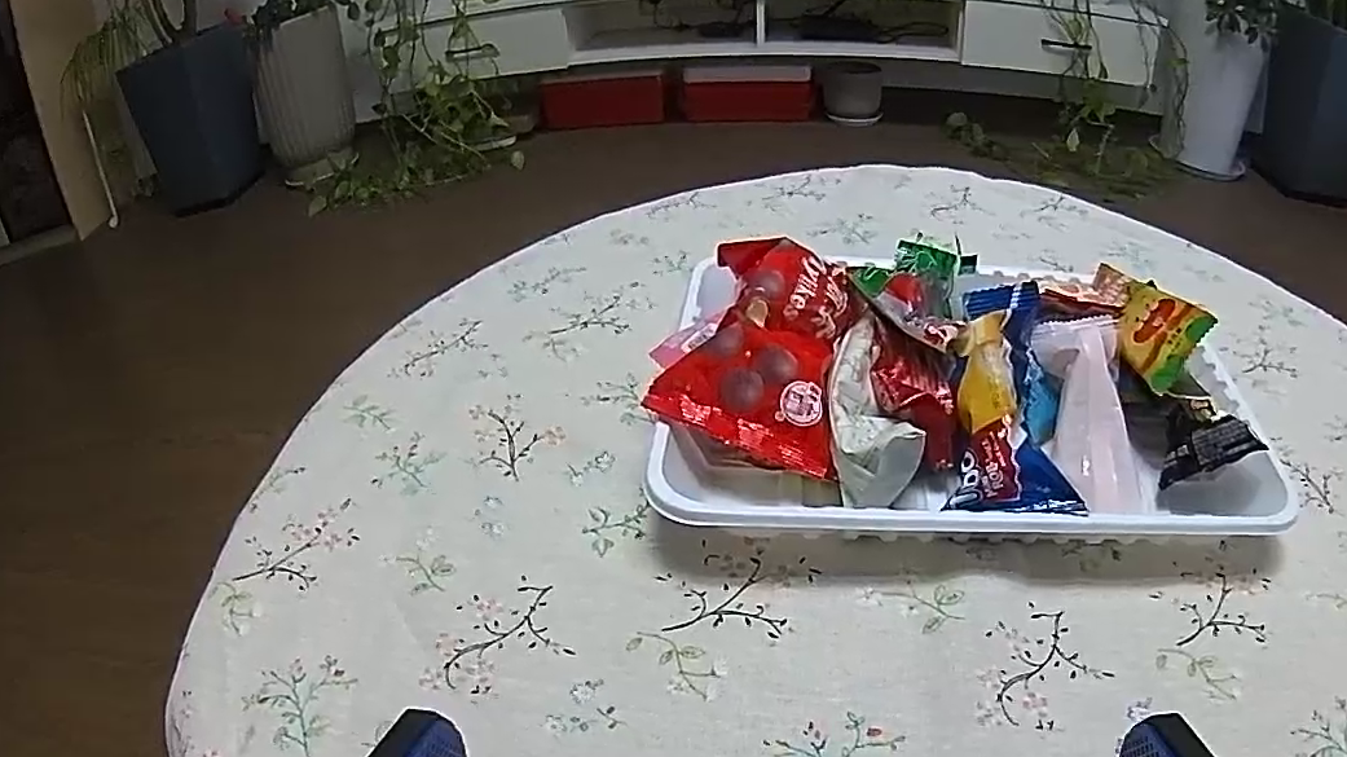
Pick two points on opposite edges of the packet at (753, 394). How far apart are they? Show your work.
Physical size ≈ 5.2 cm
Opposite edges: (735, 448), (777, 328)
Apparent size = √((777 − 735)² + (448 − 328)²) = 127 px
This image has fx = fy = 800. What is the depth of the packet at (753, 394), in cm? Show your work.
Depth = focal length × physical size / apparent size = 800 × 5.2 / 127 = 32.8 cm
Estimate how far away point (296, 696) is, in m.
0.258
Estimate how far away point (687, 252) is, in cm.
49.2
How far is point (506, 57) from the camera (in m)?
1.690
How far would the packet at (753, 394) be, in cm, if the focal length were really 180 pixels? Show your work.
Depth = focal length × physical size / apparent size = 180 × 5.2 / 127 = 7.4 cm
